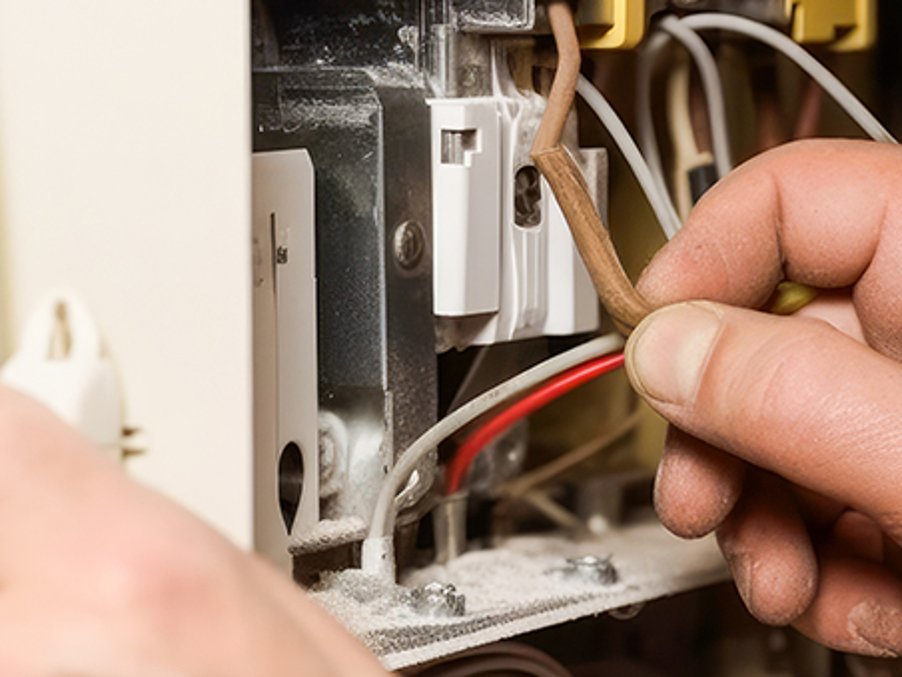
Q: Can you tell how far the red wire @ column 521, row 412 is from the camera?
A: 360 millimetres.
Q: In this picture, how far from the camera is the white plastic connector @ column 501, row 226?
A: 347 millimetres.
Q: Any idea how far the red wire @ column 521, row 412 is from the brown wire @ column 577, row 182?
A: 63 millimetres.
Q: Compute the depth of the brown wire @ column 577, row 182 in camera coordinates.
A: 314 millimetres.
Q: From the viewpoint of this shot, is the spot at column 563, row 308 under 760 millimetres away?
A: Yes.
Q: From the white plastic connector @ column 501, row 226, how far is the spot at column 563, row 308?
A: 23 millimetres.
